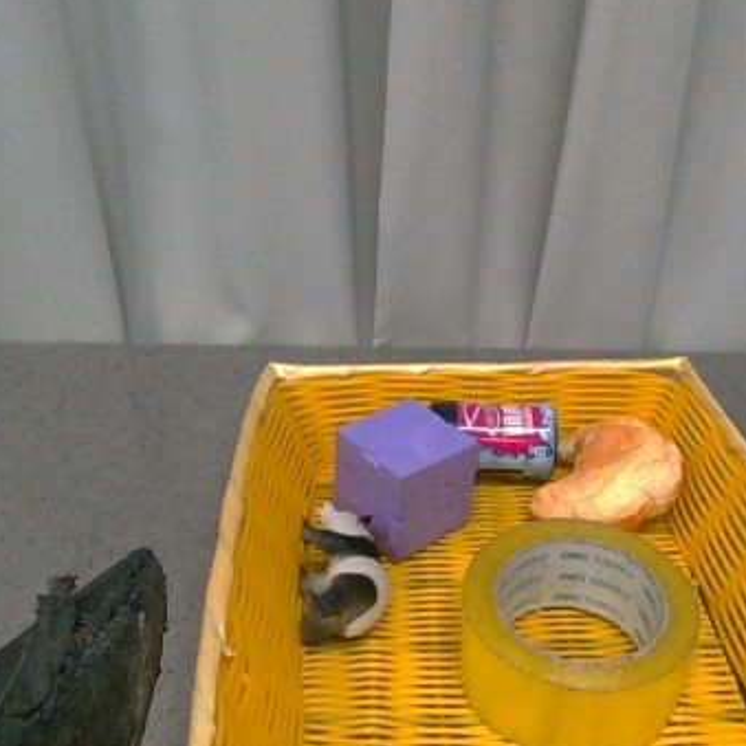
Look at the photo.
How far must you still advance to be level with the tape? Reply in plain English.
The approach-axis offset between the TCP and the tape is 18.2 centimeters.
How much lateral travel brings the tool tip in line with the tape? Reply in plain English.
The lateral offset of the tape from the gripper fingertips is 4.1 centimeters right.
Which way, up or down in the wrist camera picture, should the jaws move so they point straight at the tape? Reply in plain English.
In the wrist camera image, pointing straight at the tape requires the gripper to move down.
